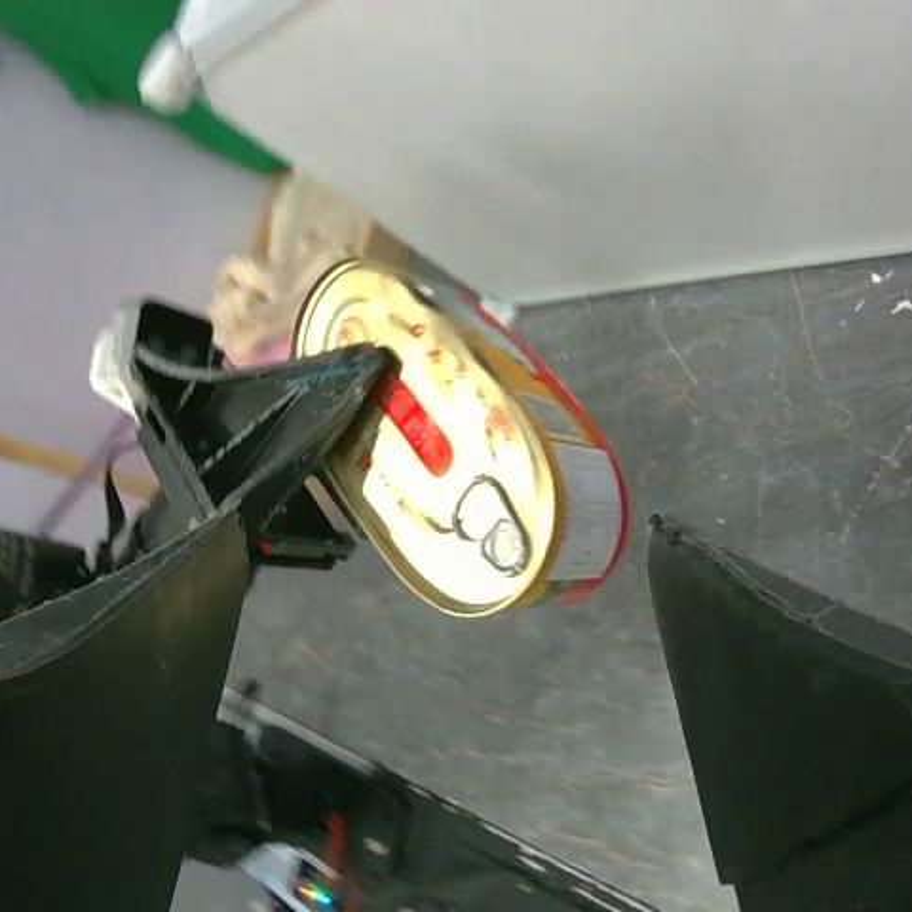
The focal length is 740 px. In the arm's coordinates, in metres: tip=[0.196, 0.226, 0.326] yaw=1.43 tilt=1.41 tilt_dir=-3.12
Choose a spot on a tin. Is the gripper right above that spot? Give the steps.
Tin: pixel (474, 470)
Going straight down, the gripper lands at: (894, 701)
Gap right in the picture ≈ -0.033 m
Gap up in the picture ≈ 0.043 m
Picture right, in the arm's axes = (cos(yaw), sin(yaw)) = (cos(1.43), sin(1.43)) = (0.140, 0.990)
Picture up, in the arm's axes = (-sin(yaw), cos(yaw)) = (-0.990, 0.140)
Move = gap right × picture right + gap up × picture up = -0.033 × (0.140, 0.990) + 0.043 × (-0.990, 0.140) = (-0.047, -0.027) m
Target = tip + move = (0.196, 0.226) + (-0.047, -0.027) = (0.149, 0.199) m
Distance to move = √((-0.047)² + (-0.027)²) = 0.054 m
Lined up (within 0.02 m)? 0.054 ≥ 0.02, so no
